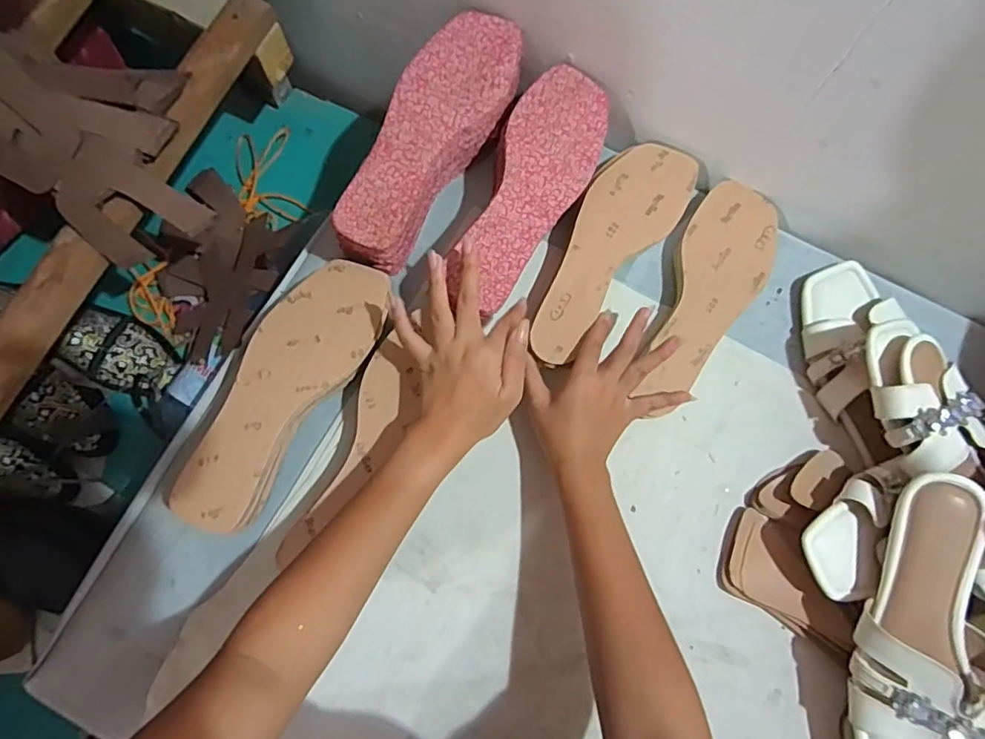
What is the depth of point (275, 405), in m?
0.454
